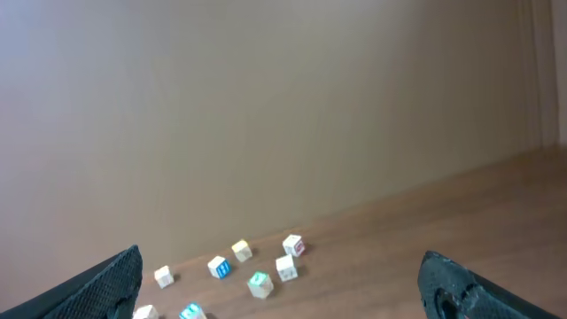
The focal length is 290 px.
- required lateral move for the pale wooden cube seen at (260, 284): Left.
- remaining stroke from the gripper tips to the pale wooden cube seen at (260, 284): 27.6 cm.
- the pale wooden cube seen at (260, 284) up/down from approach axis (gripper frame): Down: 31.8 cm.
